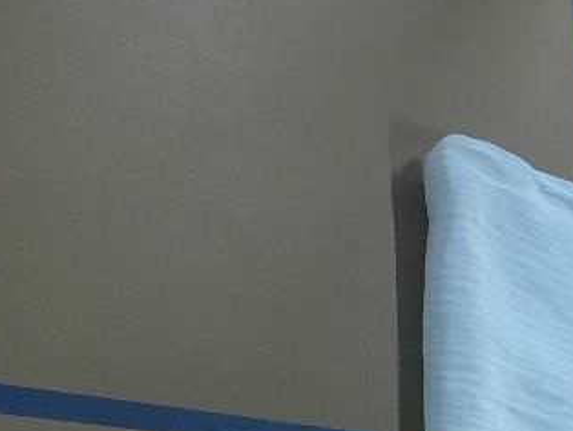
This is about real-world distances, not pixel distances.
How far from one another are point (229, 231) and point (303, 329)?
0.168 feet

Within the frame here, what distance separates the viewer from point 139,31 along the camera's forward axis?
0.35 metres

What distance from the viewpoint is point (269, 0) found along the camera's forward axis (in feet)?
1.32

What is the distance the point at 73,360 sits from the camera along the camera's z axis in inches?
11.49

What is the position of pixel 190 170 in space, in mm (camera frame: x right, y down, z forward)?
(-39, -18, 346)

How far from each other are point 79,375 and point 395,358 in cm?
14.6

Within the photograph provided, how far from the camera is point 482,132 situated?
0.46 meters

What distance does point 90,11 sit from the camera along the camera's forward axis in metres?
0.34

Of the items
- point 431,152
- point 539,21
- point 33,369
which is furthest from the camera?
point 539,21

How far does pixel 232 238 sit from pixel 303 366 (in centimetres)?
6.0

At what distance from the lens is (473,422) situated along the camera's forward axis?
0.38m

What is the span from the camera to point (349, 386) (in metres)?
0.36

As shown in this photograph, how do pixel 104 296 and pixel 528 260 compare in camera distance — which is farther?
pixel 528 260

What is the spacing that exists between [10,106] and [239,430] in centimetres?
15.0

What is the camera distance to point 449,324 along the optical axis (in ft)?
1.29

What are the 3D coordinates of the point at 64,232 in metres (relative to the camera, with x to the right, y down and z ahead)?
(-0.081, 0.006, 0.306)

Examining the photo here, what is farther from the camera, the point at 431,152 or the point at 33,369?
the point at 431,152

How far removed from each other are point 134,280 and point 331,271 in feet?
0.31

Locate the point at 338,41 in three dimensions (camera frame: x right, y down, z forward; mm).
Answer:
(24, -84, 419)

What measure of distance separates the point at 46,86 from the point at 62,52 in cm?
1.8

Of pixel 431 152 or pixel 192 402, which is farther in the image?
pixel 431 152

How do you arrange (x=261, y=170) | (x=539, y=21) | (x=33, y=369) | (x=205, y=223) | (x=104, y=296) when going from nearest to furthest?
(x=33, y=369) < (x=104, y=296) < (x=205, y=223) < (x=261, y=170) < (x=539, y=21)

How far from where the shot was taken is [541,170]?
47.3cm
